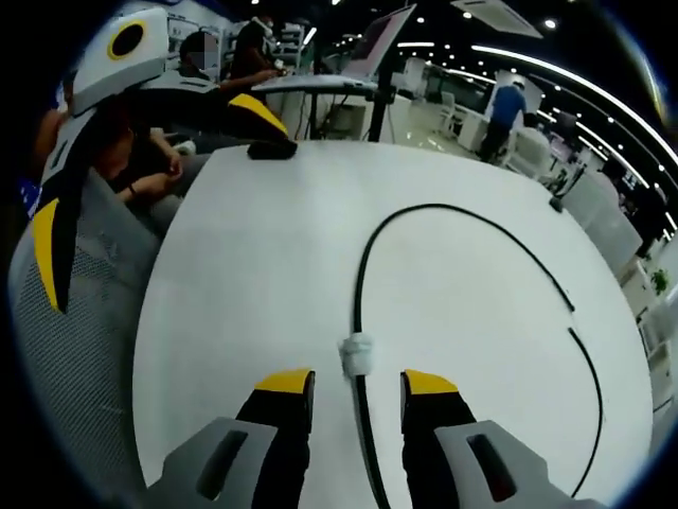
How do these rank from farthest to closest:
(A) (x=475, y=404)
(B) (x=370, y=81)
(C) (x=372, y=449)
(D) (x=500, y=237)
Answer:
(B) (x=370, y=81)
(D) (x=500, y=237)
(A) (x=475, y=404)
(C) (x=372, y=449)

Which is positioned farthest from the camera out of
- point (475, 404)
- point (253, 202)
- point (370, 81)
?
point (370, 81)

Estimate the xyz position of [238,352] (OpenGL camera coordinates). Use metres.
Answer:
(-0.089, -0.071, -0.157)

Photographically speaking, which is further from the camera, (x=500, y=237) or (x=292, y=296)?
(x=500, y=237)

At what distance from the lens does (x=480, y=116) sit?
2.711 m

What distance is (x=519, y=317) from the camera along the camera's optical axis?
0.704 feet

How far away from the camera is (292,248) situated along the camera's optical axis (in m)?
0.237

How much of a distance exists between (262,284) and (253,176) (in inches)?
8.66

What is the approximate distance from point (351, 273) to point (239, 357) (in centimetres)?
13.3

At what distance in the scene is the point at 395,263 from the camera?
24.3cm

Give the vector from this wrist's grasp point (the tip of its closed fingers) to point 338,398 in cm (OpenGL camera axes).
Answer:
(-1.2, -3.8, -2.1)

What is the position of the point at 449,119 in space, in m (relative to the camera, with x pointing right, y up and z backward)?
(1.928, 2.789, -3.327)

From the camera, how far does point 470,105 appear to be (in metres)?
3.874

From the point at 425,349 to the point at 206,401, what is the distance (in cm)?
19.0

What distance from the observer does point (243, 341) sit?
163 mm

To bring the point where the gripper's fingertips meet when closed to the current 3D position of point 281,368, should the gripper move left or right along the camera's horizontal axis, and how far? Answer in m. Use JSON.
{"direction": "left", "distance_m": 0.057}

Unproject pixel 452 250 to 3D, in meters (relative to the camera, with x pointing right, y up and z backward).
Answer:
(0.136, 0.018, -0.272)

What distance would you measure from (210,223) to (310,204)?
5.46 inches

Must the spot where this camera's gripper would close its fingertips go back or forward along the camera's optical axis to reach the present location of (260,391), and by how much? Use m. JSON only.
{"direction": "back", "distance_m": 0.049}

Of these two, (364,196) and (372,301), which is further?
(364,196)

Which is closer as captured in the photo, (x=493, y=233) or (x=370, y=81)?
(x=493, y=233)

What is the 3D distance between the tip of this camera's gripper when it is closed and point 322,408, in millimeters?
52

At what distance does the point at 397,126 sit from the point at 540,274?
6.490 ft

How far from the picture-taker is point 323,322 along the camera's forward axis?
187 millimetres

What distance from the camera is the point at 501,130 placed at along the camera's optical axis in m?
2.200

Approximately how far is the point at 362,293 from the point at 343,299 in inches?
0.79

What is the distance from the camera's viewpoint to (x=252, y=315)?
181mm
